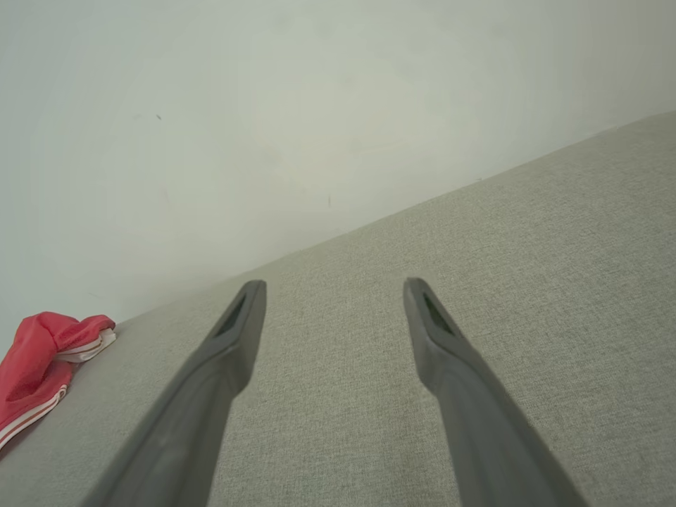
> Which is the more faraway one, the point at (286, 211) or the point at (670, 284)?
point at (286, 211)
> Compute the depth of the point at (495, 53) in camera coordinates. Report lengths in centimeters. Just the number.
50.0
> Which is the more distant of the point at (562, 152) and the point at (42, 201)?
point at (42, 201)
> how far apart the point at (569, 301) and the point at (66, 133)
Report lengths in centimeters. Just the number.
77.0
> How far is the point at (569, 301) from where the picture was taken, in centimeters? Just the number.
22.2
> What distance separates the point at (66, 133) from the camera, in centimeters? Just the number.
60.9
> Estimate the distance that separates the point at (562, 152) and the point at (495, 53). Report lengths in centimeters. Just the number.
18.5
